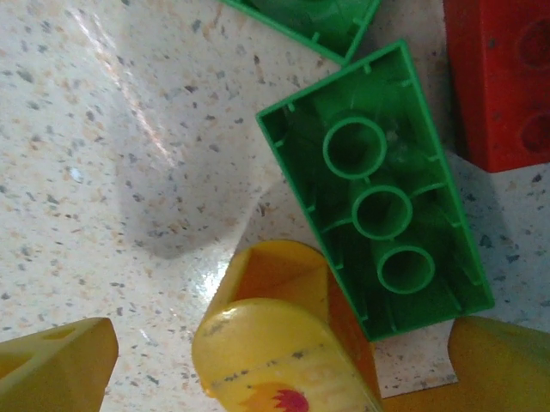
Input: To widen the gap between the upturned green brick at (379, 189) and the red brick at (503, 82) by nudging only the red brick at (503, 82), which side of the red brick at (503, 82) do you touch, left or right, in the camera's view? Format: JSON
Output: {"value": "left"}
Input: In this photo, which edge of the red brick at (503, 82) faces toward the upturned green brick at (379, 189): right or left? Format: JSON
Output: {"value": "left"}
